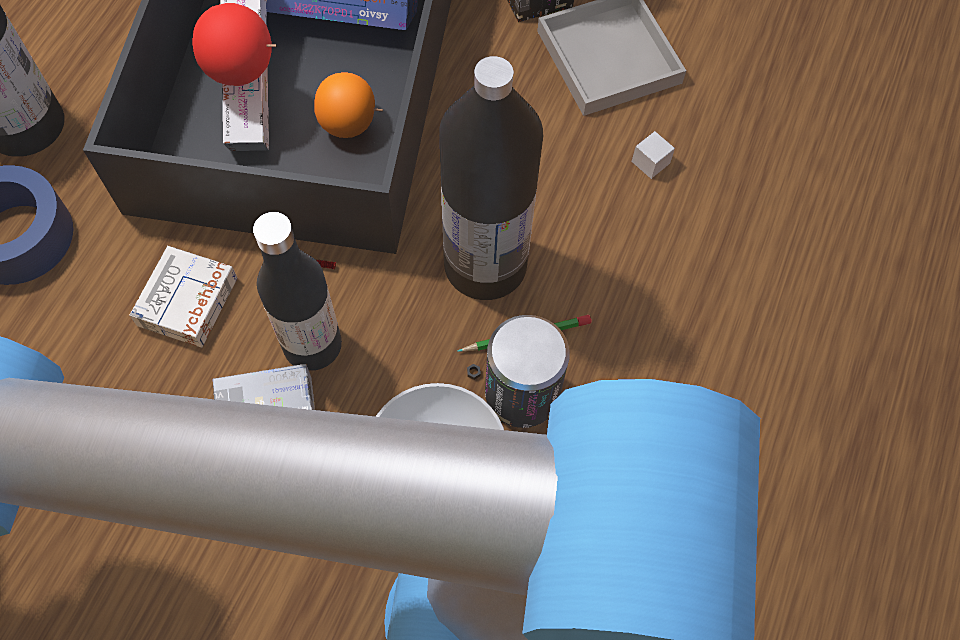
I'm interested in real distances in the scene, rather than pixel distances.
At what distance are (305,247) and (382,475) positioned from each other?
57.5 cm

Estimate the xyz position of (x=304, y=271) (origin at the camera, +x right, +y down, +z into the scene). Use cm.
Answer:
(-15.0, -4.2, 84.4)

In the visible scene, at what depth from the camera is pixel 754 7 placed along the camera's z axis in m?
1.197

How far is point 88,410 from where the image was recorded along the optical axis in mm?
605

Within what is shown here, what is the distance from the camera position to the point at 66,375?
98.2 cm

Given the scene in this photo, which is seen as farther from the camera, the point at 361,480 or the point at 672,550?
the point at 361,480

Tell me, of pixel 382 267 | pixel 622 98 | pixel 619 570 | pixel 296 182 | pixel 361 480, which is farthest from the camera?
pixel 622 98

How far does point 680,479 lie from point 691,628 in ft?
0.214

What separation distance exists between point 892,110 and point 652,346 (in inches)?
16.62

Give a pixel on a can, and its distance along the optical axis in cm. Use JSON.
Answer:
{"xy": [525, 369], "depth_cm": 87.3}

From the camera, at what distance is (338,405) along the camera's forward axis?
0.973 metres

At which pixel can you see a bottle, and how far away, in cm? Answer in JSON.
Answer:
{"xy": [295, 296], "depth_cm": 85.2}

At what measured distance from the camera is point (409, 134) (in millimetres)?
1015

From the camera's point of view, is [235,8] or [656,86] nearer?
[235,8]

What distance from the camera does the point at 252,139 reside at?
105.7cm

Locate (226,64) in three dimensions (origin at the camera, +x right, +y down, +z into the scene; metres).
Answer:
(-0.255, -0.257, 0.990)

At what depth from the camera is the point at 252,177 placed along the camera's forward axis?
94.9cm

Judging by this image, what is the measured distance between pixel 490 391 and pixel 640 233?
0.869 ft

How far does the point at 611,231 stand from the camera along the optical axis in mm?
1061
